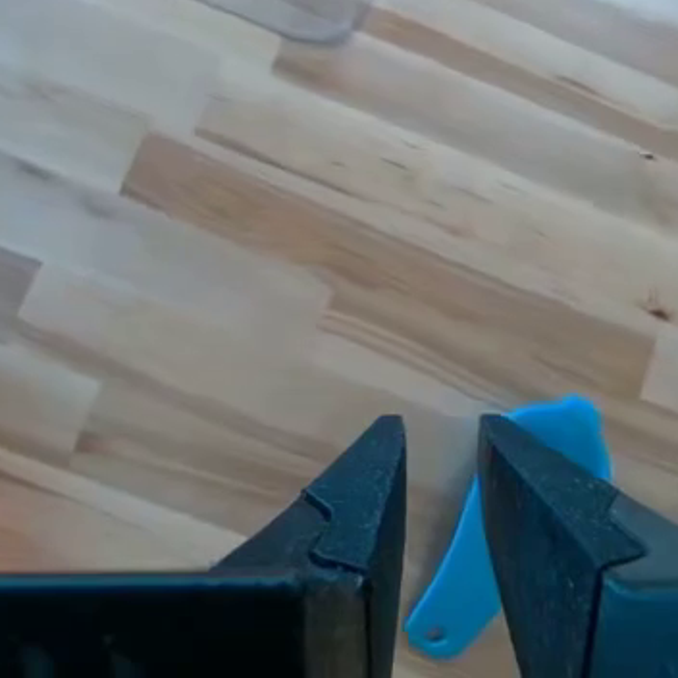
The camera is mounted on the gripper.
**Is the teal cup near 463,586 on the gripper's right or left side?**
Right.

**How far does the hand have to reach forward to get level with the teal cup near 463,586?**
0.132 meters.

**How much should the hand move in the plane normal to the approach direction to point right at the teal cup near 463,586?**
Right by 0.024 meters, down by 0.154 meters.

